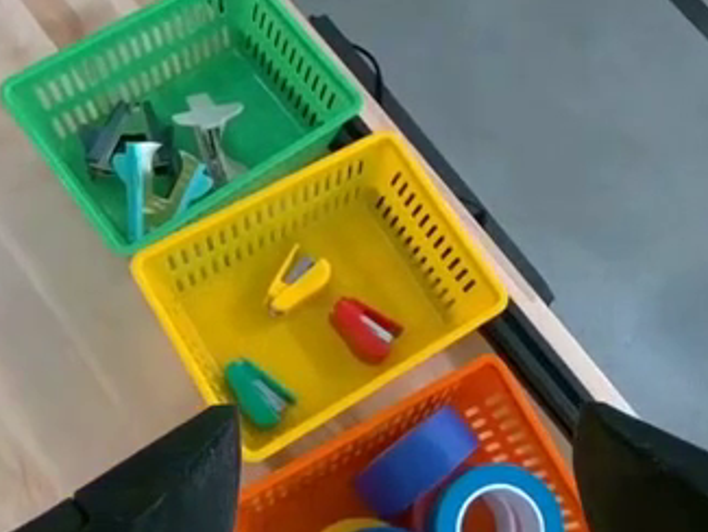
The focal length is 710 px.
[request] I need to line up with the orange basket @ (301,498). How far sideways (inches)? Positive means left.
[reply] 1.4
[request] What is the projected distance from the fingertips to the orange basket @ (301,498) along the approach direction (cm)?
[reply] 20.3
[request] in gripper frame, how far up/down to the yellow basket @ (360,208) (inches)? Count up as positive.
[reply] -1.3
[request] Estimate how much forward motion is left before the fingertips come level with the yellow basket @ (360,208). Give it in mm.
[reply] 313
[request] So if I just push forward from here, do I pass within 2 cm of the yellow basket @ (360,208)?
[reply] no
